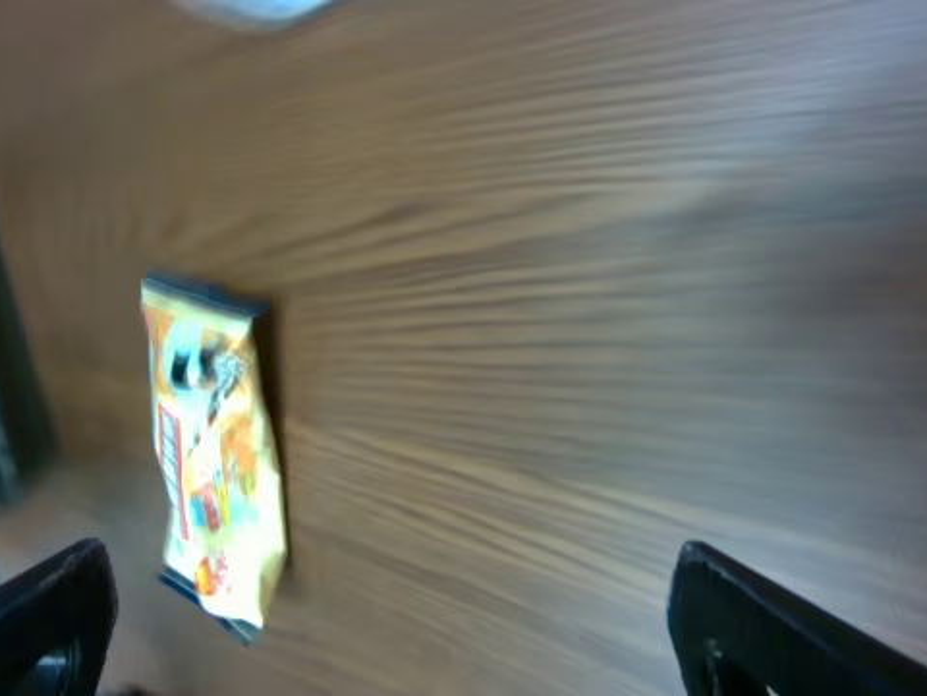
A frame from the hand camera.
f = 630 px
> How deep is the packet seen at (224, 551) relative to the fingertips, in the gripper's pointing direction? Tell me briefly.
The packet seen at (224, 551): 235 mm.
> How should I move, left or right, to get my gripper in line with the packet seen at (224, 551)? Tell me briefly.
That's left.
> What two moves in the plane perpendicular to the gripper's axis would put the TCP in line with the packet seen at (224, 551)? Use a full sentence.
Move the gripper 106 mm to the left and 213 mm down.
